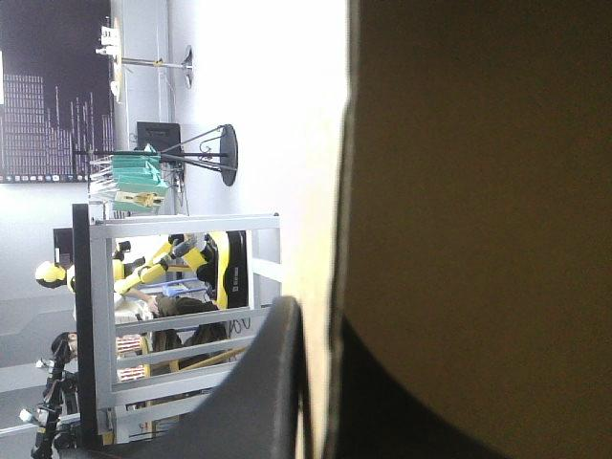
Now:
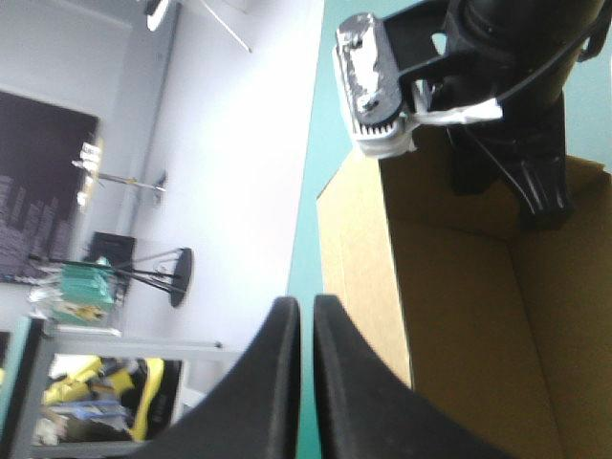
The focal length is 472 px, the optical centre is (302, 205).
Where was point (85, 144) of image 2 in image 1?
[103, 28]
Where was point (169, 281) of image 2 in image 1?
[217, 160]
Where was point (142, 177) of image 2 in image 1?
[169, 57]
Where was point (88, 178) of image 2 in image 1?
[114, 65]
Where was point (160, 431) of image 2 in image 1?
[238, 299]
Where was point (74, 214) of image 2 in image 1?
[112, 106]
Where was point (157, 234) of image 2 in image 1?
[197, 116]
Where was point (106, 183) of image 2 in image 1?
[134, 67]
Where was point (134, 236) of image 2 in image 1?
[177, 122]
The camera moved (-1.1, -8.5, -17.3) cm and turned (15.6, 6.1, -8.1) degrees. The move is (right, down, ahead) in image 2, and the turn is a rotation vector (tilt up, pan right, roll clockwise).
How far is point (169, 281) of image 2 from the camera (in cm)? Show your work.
Same point in image 1: (217, 160)
Lens distortion: small
Without the rotation = (217, 160) rotated by (-15.6, -6.1, 8.1) degrees = (161, 274)
Shift in x = 161 − 169 = -8 px, too small to triangulate
Estimated depth ≈ 382.7 cm
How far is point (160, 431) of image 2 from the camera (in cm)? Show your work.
Same point in image 1: (238, 299)
Lens distortion: small
Without the rotation = (238, 299) rotated by (-15.6, -6.1, 8.1) degrees = (153, 432)
Shift in x = 153 − 160 = -7 px, too small to triangulate
Estimated depth ≈ 300.2 cm
